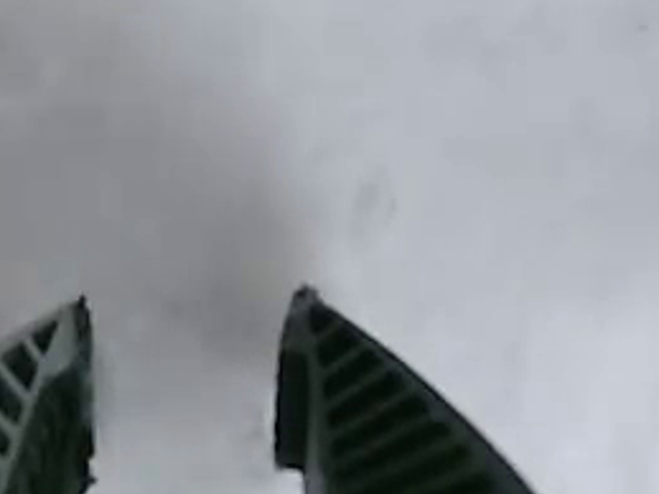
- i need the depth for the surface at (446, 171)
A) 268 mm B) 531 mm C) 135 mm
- C) 135 mm
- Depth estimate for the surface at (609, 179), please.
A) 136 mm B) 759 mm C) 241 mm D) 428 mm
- A) 136 mm
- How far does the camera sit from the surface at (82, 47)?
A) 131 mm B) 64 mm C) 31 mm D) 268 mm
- A) 131 mm
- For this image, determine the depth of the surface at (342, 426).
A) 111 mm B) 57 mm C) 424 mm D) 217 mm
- A) 111 mm
